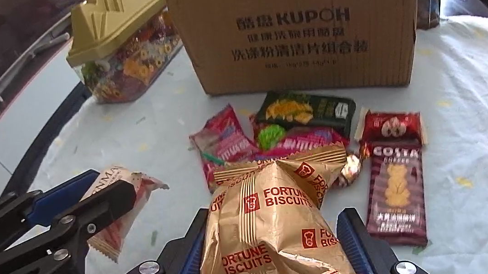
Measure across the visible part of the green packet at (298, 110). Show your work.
Actual span ≈ 8.5 cm
Endpoints: (263, 104), (352, 119)
Apparent span = √((352 - 263)² + (119 - 104)²) = 90 px
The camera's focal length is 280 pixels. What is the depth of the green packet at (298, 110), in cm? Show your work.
Distance from the camera = focal length × actual span / apparent span = 280 × 8.5 / 90 = 26.4 cm
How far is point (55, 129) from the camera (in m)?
0.989
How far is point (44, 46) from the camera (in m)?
1.041
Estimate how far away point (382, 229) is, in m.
0.171
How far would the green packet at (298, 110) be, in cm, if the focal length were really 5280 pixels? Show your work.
Distance from the camera = focal length × actual span / apparent span = 5280 × 8.5 / 90 = 498.7 cm
